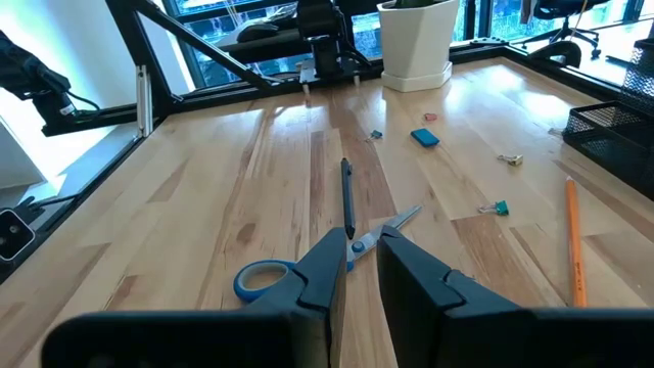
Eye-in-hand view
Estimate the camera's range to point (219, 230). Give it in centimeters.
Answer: 36
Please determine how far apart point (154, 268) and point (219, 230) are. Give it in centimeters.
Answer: 7
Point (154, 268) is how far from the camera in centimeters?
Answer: 32
